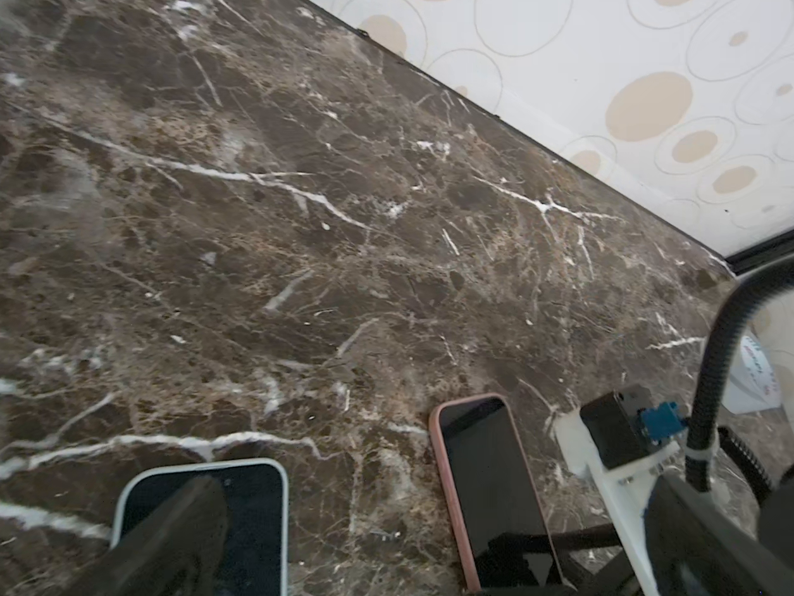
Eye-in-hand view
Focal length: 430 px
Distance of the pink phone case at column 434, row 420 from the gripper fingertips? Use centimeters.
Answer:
About 21.0 centimeters.
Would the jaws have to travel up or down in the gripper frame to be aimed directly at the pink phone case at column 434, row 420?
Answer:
Down.
